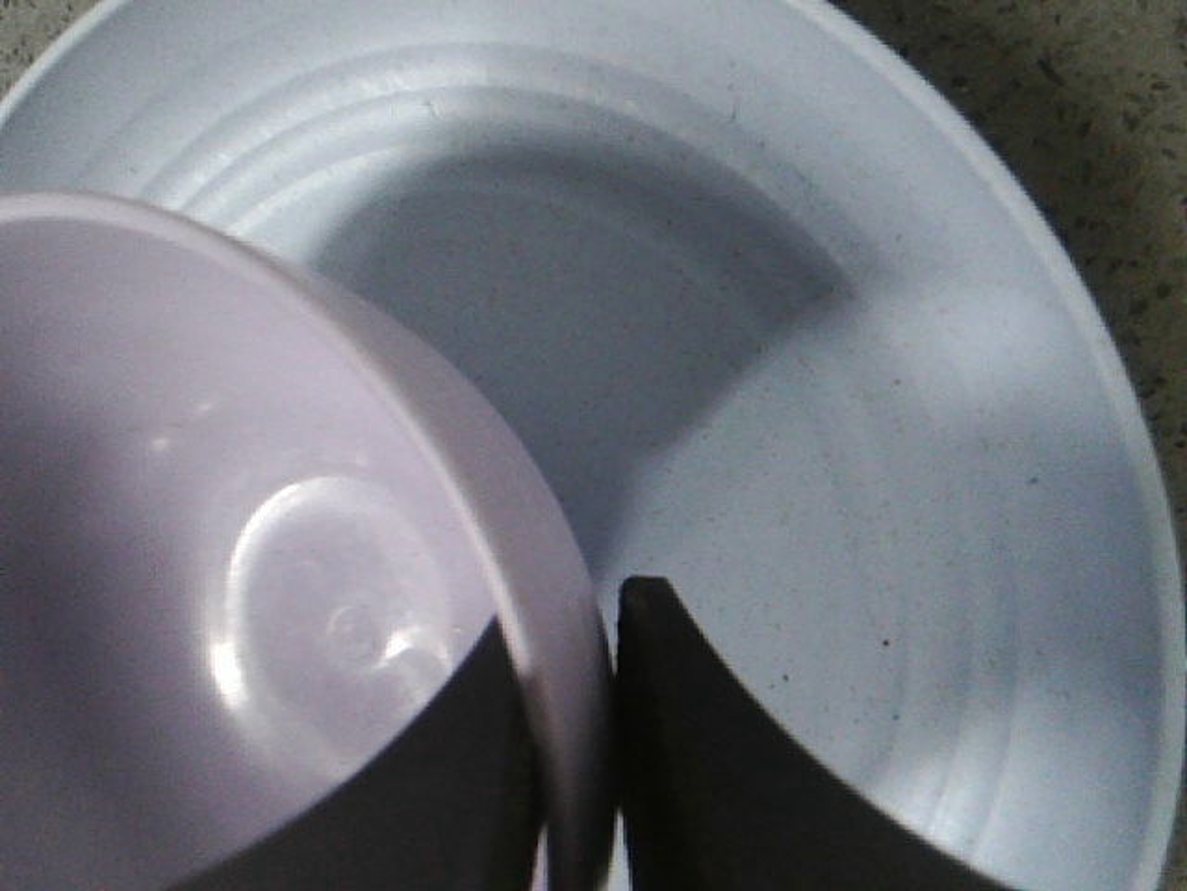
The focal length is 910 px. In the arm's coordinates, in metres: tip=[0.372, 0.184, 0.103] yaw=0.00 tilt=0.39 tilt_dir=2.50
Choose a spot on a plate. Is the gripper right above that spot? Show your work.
Plate: pixel (798, 357)
Going straight down, the gripper lands at: (659, 568)
Gap right in the picture ≈ 0.021 m
Gap up in the picture ≈ 0.037 m
Picture right, in the arm's axes = (cos(yaw), sin(yaw)) = (cos(0.00), sin(0.00)) = (1.000, 0.000)
Picture up, in the arm's axes = (-sin(yaw), cos(yaw)) = (0.000, 1.000)
Move = gap right × picture right + gap up × picture up = 0.021 × (1.000, 0.000) + 0.037 × (0.000, 1.000) = (0.021, 0.037) m
Goal = tip + move = (0.372, 0.184) + (0.021, 0.037) = (0.393, 0.221) m
Length of the move = √(0.021² + 0.037²) = 0.043 m
Lined up (within 0.02 m)? 0.043 ≥ 0.02, so no
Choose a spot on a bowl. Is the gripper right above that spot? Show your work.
Bowl: pixel (269, 518)
Going straight down, the gripper lands at: (659, 568)
Gap right in the picture ≈ -0.068 m
Gap up in the picture ≈ 0.005 m
Picture right, in the arm's axes = (cos(yaw), sin(yaw)) = (cos(0.00), sin(0.00)) = (1.000, 0.000)
Picture up, in the arm's axes = (-sin(yaw), cos(yaw)) = (0.000, 1.000)
Move = gap right × picture right + gap up × picture up = -0.068 × (1.000, 0.000) + 0.005 × (0.000, 1.000) = (-0.068, 0.005) m
Goal = tip + move = (0.372, 0.184) + (-0.068, 0.005) = (0.304, 0.189) m
Length of the move = √((-0.068)² + 0.005²) = 0.068 m
Lined up (within 0.02 m)? 0.068 ≥ 0.02, so no
